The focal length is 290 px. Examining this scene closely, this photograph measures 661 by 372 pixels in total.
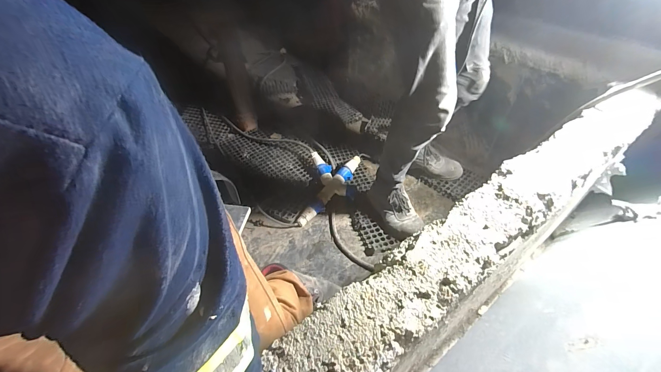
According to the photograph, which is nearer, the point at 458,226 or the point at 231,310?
the point at 231,310

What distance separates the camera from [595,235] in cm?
70.6

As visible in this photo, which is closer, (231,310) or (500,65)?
(231,310)

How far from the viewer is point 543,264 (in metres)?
0.719

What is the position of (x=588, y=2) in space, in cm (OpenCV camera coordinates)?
(74.4, -53.0, 83.3)

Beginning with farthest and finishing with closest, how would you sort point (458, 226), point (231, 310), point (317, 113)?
1. point (317, 113)
2. point (458, 226)
3. point (231, 310)

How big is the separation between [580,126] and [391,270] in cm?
53.5

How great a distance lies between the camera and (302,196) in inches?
47.60

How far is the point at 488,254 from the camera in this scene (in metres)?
0.397

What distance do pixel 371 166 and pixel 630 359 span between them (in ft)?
3.372

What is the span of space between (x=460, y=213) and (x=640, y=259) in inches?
16.24

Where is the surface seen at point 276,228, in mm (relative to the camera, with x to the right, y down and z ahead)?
(-204, 159, 1089)

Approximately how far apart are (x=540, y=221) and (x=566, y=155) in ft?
0.562

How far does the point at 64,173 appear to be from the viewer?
0.082 m

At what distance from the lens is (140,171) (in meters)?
0.099

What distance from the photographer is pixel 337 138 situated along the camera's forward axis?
1.491 metres

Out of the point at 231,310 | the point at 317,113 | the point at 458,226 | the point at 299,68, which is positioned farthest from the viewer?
the point at 299,68

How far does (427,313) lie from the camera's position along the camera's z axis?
1.133ft

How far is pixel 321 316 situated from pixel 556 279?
59.9 centimetres

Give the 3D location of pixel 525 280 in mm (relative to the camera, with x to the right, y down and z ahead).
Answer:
(478, 232, 705)

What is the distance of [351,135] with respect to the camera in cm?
148.1

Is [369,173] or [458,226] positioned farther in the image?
[369,173]

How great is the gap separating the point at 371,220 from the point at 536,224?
646mm
